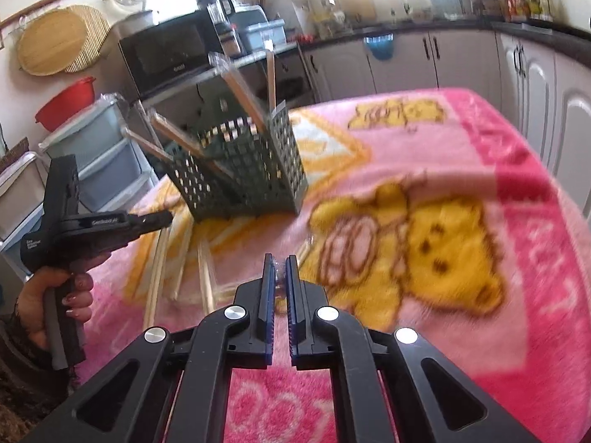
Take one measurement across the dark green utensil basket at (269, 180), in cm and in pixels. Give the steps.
Physical size ≈ 13.5 cm
Opposite edges: (230, 119), (240, 215)
Apparent size = √((240 − 230)² + (215 − 119)²) = 97 px
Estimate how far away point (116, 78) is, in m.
0.84
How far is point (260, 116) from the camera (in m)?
0.25
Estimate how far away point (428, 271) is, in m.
0.18
